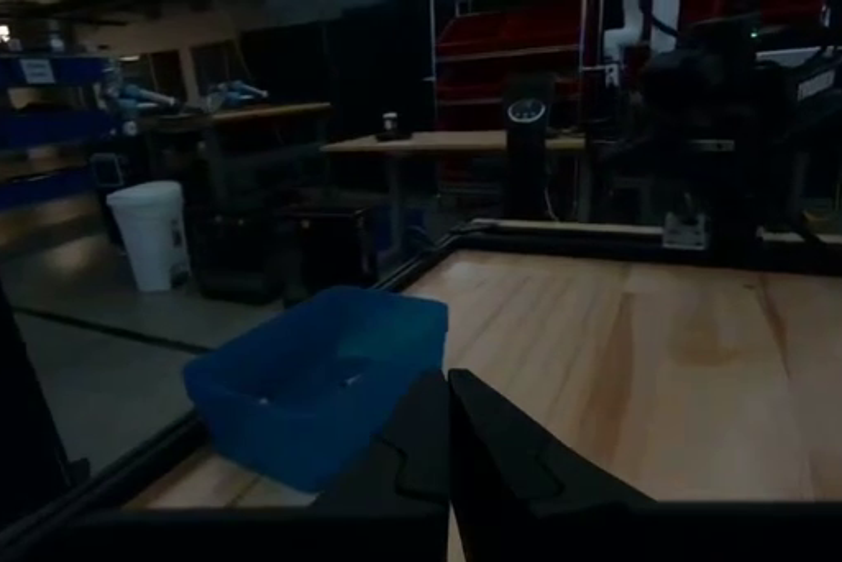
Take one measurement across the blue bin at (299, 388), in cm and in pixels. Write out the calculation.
Real size ≈ 18.8 cm
Edge pixels: (215, 447), (446, 324)
Apparent size = √((446 − 215)² + (447 − 324)²) = 262 px
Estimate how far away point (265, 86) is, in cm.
455.5
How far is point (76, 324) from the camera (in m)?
2.862
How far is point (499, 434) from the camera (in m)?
0.075
